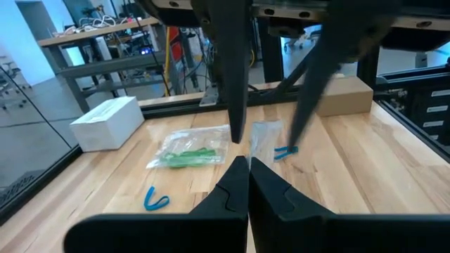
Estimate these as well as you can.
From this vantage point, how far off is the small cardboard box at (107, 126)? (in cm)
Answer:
Around 52.9cm
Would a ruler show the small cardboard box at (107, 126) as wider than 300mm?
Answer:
Nope
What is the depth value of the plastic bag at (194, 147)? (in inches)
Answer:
Around 19.7in
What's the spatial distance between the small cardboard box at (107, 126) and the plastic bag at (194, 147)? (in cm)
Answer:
Around 21.6cm
